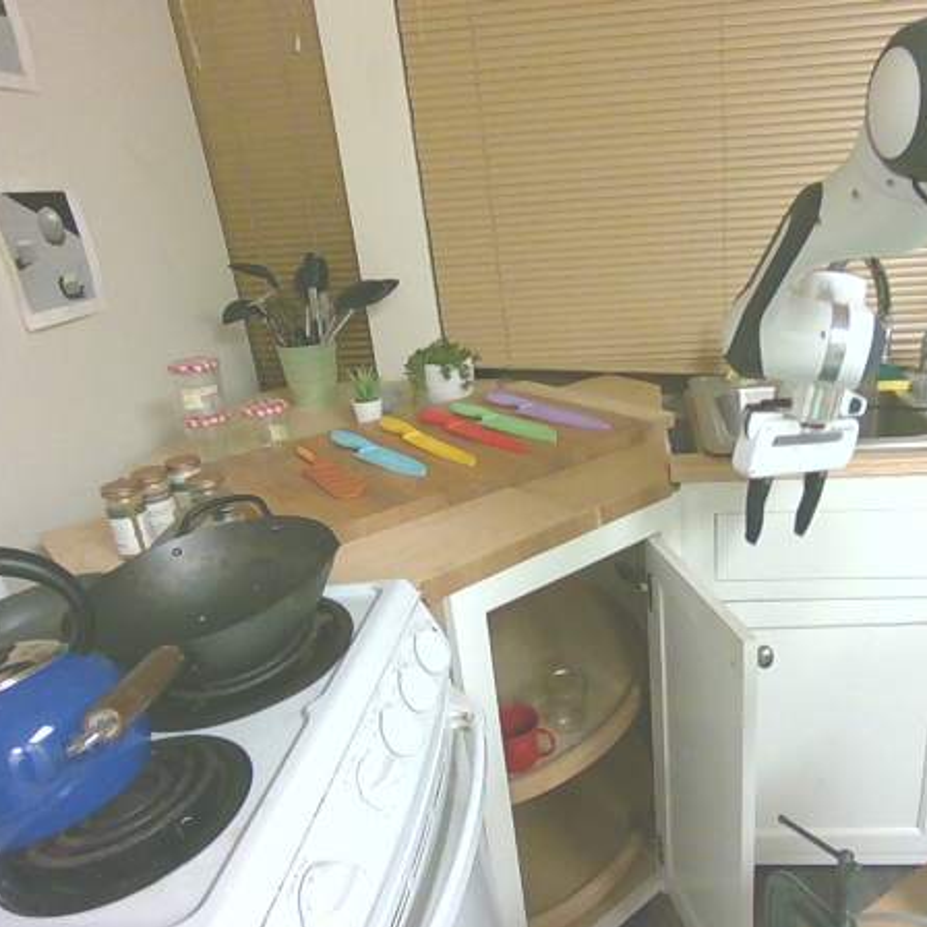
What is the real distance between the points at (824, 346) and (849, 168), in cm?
21.7
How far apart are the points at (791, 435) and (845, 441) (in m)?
0.10
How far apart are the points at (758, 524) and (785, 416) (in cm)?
14.8
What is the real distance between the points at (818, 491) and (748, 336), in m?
0.31
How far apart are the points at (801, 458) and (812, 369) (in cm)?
17.6
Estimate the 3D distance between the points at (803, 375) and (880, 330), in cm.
9.4
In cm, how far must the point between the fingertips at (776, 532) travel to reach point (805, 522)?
4.5
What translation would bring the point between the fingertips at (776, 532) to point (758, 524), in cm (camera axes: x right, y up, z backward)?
-3.5, 1.3, 4.4
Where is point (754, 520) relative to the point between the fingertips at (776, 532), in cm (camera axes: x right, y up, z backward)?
-3.9, 1.8, 3.9
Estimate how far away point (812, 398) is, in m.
1.00
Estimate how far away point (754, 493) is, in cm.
105.7
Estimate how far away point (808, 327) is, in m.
0.89
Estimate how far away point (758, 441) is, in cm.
99.7
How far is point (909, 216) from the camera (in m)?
0.69
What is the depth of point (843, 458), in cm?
109.8
